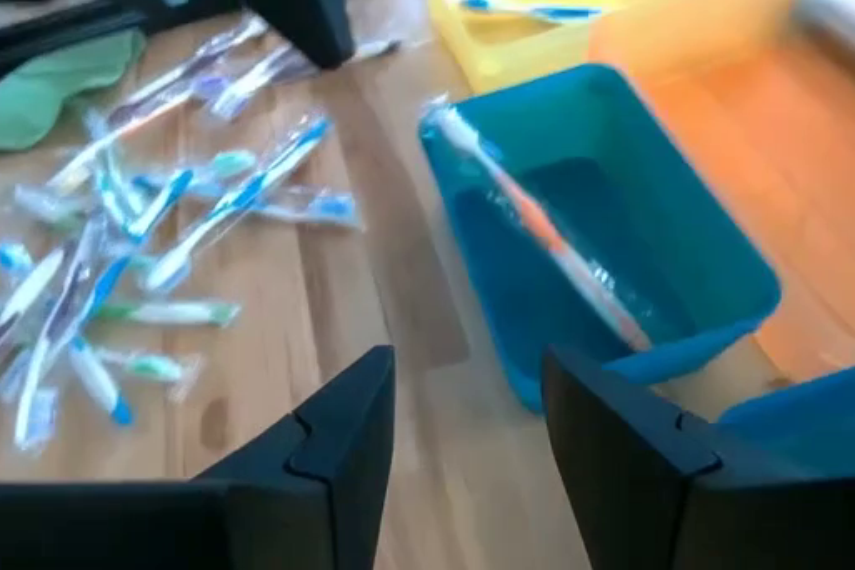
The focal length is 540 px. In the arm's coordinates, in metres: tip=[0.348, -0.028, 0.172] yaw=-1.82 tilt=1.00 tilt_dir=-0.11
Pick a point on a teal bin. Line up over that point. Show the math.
Teal bin: at (589, 195)
Spot straight below the gripper: (524, 529)
Offset right in the image ≈ 0.061 m
Offset up in the image ≈ 0.196 m
Image right, in the arm's axes = (cos(yaw), sin(yaw)) = (cos(-1.82), sin(-1.82)) = (-0.247, -0.969)
Image up, in the arm's axes = (-sin(yaw), cos(yaw)) = (0.969, -0.247)
Move = offset right * image right + offset up * image up = 0.061 * (-0.247, -0.969) + 0.196 * (0.969, -0.247) = (0.175, -0.108) m
Goal = tip + move = (0.348, -0.028) + (0.175, -0.108) = (0.523, -0.136) m
Distance to move = sqrt(0.175^2 + (-0.108)^2) = 0.206 m
Lined up before moving (within 0.02 m)? 0.206 >= 0.02, so no
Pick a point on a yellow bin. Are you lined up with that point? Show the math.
Yellow bin: at (532, 9)
Spot straight below the gripper: (524, 529)
Offset right in the image ≈ 0.047 m
Offset up in the image ≈ 0.400 m
Image right, in the arm's axes = (cos(yaw), sin(yaw)) = (cos(-1.82), sin(-1.82)) = (-0.247, -0.969)
Image up, in the arm's axes = (-sin(yaw), cos(yaw)) = (0.969, -0.247)
Move = offset right * image right + offset up * image up = 0.047 * (-0.247, -0.969) + 0.400 * (0.969, -0.247) = (0.376, -0.144) m
Goal = tip + move = (0.348, -0.028) + (0.376, -0.144) = (0.724, -0.172) m
Distance to move = sqrt(0.376^2 + (-0.144)^2) = 0.403 m
Lined up (within 0.02 m)? 0.403 >= 0.02, so no
